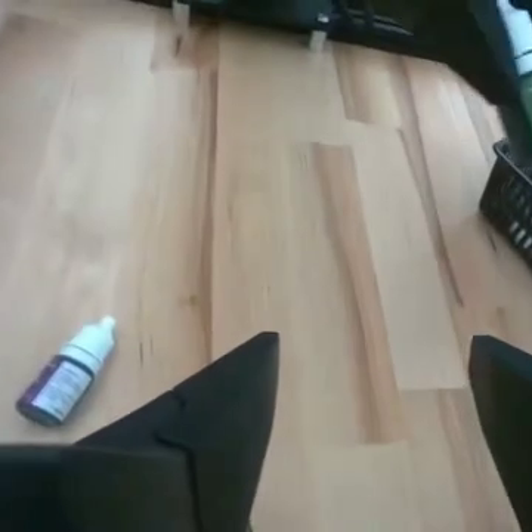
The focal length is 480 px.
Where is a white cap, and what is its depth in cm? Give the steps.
Pixel: (87, 349)
Opposite edges: (79, 331), (110, 352)
Size in pixels = √((110 − 79)² + (352 − 331)²) = 37 px
True size ≈ 1.5 cm
Depth = focal length × true size ÷ size in pixels = 480 × 1.5 ÷ 37 = 19.5 cm
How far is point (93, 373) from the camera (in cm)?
19.7
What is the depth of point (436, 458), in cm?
23.1
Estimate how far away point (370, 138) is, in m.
0.349
